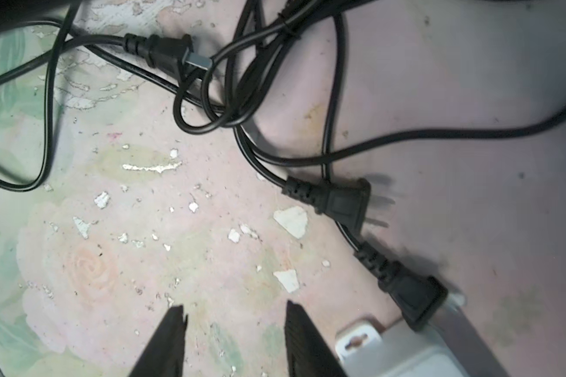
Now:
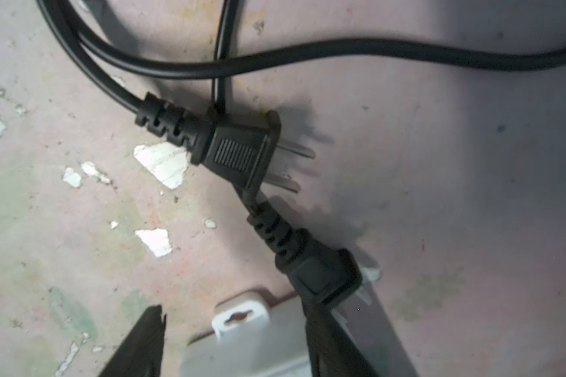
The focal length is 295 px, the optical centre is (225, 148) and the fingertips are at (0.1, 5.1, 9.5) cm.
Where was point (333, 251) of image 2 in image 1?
[422, 277]
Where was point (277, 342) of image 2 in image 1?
[393, 352]
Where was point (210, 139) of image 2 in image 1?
[328, 198]
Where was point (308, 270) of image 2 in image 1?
[405, 288]
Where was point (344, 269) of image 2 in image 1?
[433, 286]
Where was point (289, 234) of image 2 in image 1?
[387, 262]
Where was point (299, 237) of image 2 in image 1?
[394, 264]
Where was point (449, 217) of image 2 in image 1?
[507, 245]
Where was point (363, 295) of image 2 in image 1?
[458, 320]
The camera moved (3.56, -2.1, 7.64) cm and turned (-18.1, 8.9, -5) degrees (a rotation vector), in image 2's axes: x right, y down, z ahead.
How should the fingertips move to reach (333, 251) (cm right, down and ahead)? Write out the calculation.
Match in image 1: (422, 277)
Lens distortion: small, but non-square pixels can throw off triangulation
Depth by eye ≈ 12.4 cm
Right of the camera ≈ 4.5 cm
Down from the camera ≈ 4.1 cm
Offset = (right, down, depth) − fingertips = (4.5, 4.1, 12.4) − (0.1, 5.1, 9.5) = (4.4, -1.0, 2.9) cm
Between the fingers? no
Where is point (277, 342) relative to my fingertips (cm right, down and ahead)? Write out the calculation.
Match in image 1: (393, 352)
Lens distortion: small
Corrected for the turn = (393, 352) rotated by (18.1, -8.9, 5) degrees = (307, 237)
Shift in y = 237 − 342 = -105 px
Pixels from centre = 237 − 148 = 89 px
Depth = (focal length × move down − pixels from centre × move ahead) / shift = (295 × (-2.1) − 89 × 7.64) / (-105) = (-619.5 − 679.96) / (-105) = -1299.46 / (-105) = 12.4 cm
Right of the camera ≈ 2.2 cm
Down from the camera ≈ 7.6 cm
Offset = (right, down, depth) − fingertips = (2.2, 7.6, 12.4) − (0.1, 5.1, 9.5) = (2.1, 2.5, 2.9) cm
Between the fingers? no
